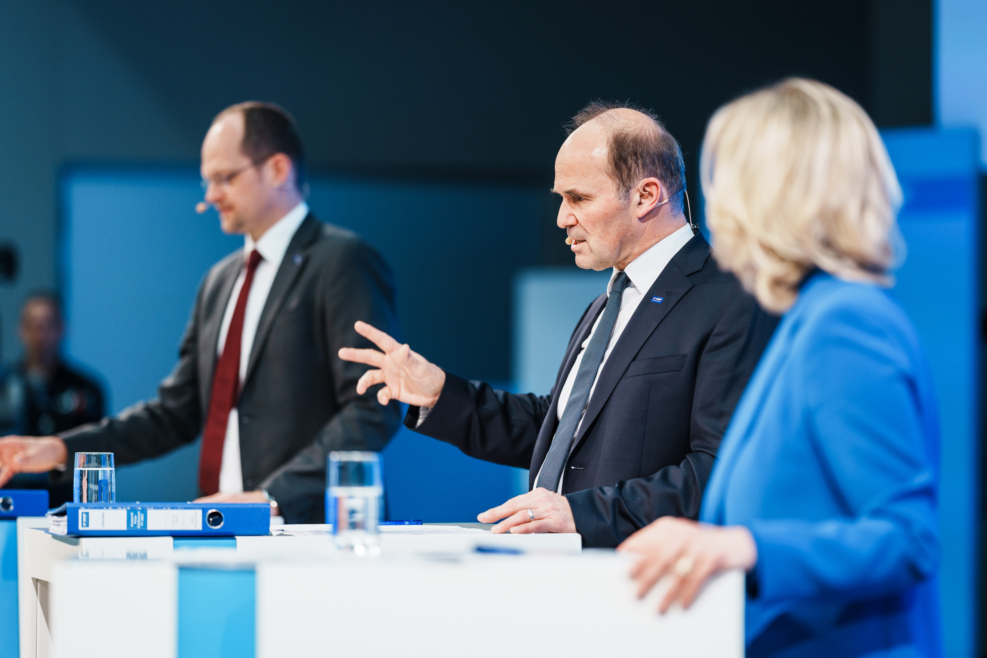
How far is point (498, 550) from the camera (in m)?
2.72
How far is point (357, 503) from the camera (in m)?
2.91
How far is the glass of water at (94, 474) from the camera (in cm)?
432.4
